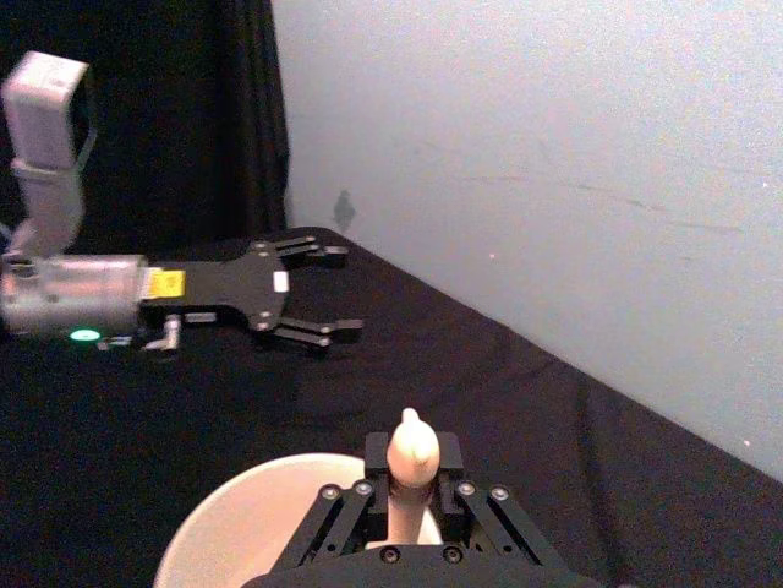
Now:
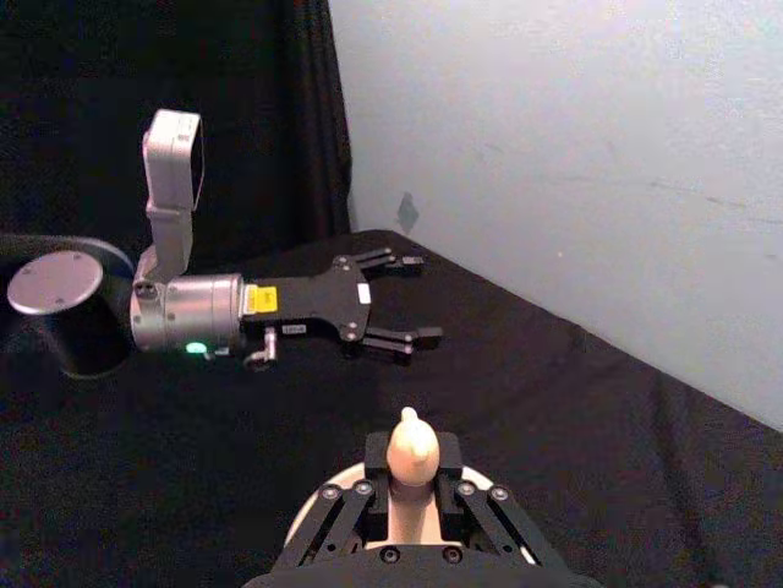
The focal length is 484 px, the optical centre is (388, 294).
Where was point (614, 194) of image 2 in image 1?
[544, 195]
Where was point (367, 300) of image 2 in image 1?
[283, 289]
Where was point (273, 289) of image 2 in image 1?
[179, 273]
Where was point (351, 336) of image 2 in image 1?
[262, 325]
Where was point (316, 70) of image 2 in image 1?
[254, 61]
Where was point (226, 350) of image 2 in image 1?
[126, 340]
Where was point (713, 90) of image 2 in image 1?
[636, 93]
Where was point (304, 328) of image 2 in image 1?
[212, 317]
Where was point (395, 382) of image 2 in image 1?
[317, 378]
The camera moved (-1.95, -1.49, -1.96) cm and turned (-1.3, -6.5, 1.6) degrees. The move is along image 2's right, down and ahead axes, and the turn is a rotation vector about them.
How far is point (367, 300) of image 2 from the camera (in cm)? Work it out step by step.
Same point in image 1: (283, 289)
Lens distortion: small
With the camera's turn undone = (283, 289) rotated by (1.3, 6.5, -1.6) degrees = (339, 280)
Parallax in x = 339 - 367 = -28 px
Pixels from centre = 339 - 388 = -49 px
Depth = (focal length * move right - pixels from centre * move ahead) / parallax = (484 * (-1.95) - (-49) * (-1.96)) / (-28) = (-943.8 - 96.04) / (-28) = -1039.84 / (-28) = 37.1 cm
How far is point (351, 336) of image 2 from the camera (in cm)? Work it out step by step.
Same point in image 1: (262, 325)
Lens distortion: small
With the camera's turn undone = (262, 325) rotated by (1.3, 6.5, -1.6) degrees = (320, 316)
Parallax in x = 320 - 351 = -31 px
Pixels from centre = 320 - 388 = -68 px
Depth = (focal length * move right - pixels from centre * move ahead) / parallax = (484 * (-1.95) - (-68) * (-1.96)) / (-31) = (-943.8 - 133.28) / (-31) = -1077.08 / (-31) = 34.7 cm
